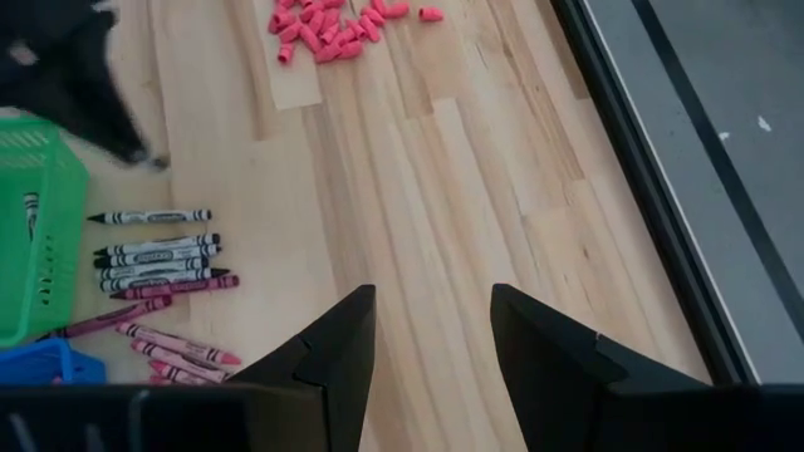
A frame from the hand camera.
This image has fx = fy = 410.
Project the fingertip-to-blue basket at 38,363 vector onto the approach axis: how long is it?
About 11.0 cm, forward only.

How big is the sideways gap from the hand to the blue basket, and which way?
It's 23.5 cm to the left.

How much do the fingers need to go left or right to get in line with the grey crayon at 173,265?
Around 18.2 cm to the left.

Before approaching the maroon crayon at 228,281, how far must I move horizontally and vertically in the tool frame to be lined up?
It's 14.0 cm to the left and 9.0 cm down in the gripper's frame.

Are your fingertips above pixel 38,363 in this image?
Yes.

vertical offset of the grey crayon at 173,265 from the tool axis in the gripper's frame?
In the gripper's frame, the vertical correction needed to align with the grey crayon at 173,265 is 7.9 cm down.

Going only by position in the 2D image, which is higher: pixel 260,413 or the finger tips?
The finger tips are higher in the 2D image.

